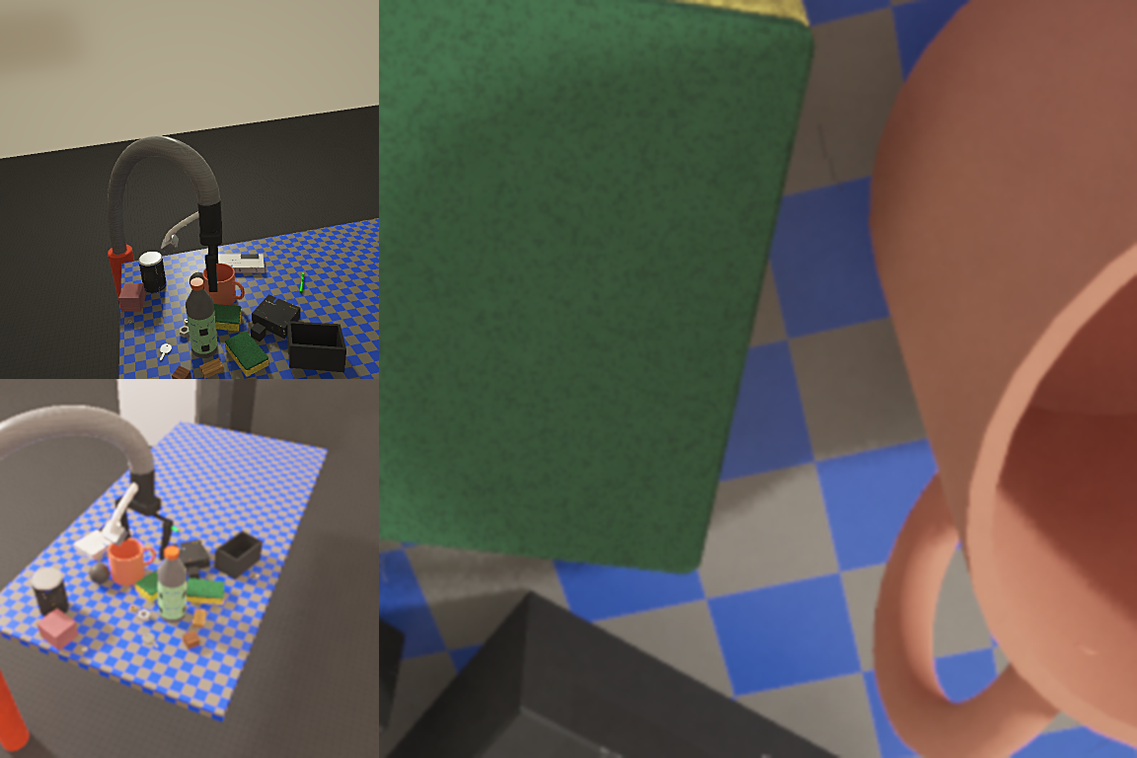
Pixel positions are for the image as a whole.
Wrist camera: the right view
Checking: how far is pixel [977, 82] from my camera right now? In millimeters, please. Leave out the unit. 222
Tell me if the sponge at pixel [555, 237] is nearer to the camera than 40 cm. Yes.
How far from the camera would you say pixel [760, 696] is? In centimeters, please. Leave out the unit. 31.5
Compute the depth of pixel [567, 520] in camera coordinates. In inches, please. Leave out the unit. 9.8
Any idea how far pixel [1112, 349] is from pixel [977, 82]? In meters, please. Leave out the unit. 0.070
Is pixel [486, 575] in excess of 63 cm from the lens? No.
